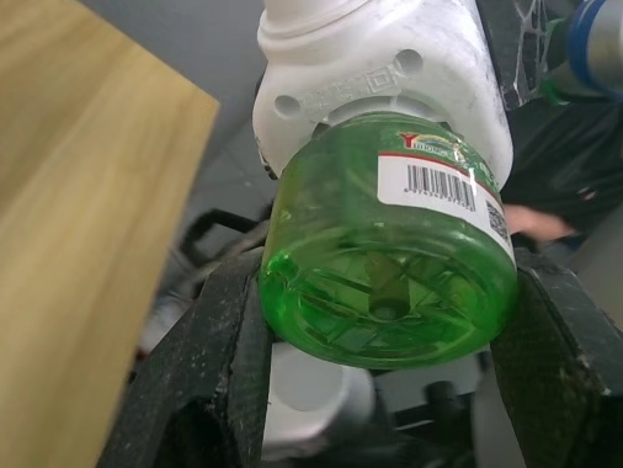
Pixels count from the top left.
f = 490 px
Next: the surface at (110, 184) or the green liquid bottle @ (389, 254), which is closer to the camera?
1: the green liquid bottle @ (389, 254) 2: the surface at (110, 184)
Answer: 1
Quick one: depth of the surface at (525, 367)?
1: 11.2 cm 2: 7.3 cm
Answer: 2
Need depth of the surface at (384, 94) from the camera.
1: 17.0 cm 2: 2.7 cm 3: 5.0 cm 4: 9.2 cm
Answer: 4
